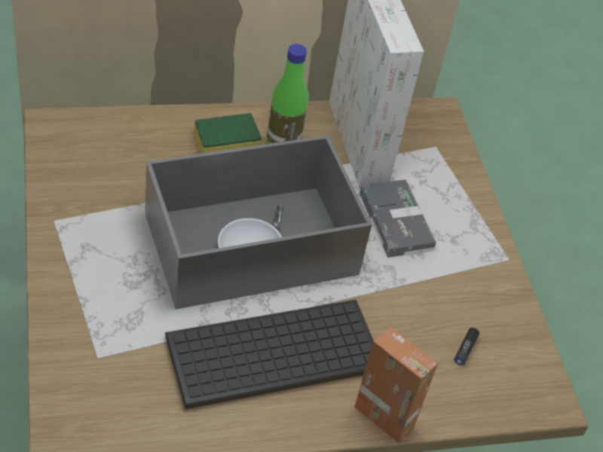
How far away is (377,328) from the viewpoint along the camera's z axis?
166.6cm

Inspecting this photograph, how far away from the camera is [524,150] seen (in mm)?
2963

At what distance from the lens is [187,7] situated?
76.62 inches

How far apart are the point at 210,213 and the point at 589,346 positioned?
1.152m

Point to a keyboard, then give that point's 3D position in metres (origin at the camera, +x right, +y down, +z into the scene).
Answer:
[269, 352], at (-0.047, 0.185, 1.587)

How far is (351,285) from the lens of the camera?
5.627ft

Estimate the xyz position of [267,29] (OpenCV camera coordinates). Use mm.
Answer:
(-64, -364, 2015)

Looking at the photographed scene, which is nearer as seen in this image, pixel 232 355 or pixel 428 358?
pixel 428 358

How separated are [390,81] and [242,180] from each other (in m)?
0.290

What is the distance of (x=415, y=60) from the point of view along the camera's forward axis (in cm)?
166.7

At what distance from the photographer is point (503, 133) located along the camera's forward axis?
299.8 cm

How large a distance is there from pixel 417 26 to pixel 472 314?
2.092ft

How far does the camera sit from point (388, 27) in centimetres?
168.4

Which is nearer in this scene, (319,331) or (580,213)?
(319,331)

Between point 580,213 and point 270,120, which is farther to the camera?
point 580,213

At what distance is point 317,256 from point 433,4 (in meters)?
0.641

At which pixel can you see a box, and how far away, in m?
(374,85), 1.730 m

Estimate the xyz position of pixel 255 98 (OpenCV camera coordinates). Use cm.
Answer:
(-9.0, -25.1, 213.8)

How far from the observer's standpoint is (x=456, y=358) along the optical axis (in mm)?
1630
